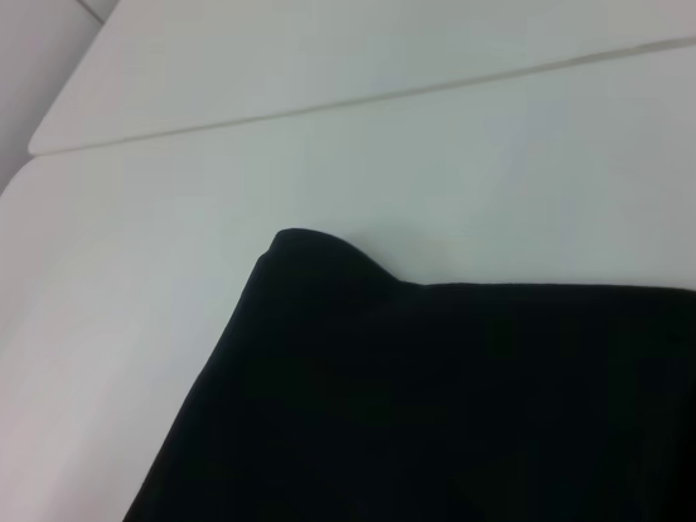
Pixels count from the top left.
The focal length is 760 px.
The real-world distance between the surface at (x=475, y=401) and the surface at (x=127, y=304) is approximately twenty-seven centimetres.
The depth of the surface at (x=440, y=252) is thirty-four centimetres.
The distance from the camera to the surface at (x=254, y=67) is fifty-five centimetres.
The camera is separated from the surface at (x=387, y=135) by forty-two centimetres.
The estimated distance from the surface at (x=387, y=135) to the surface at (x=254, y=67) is eighteen centimetres.
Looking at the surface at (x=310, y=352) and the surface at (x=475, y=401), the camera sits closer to the surface at (x=475, y=401).
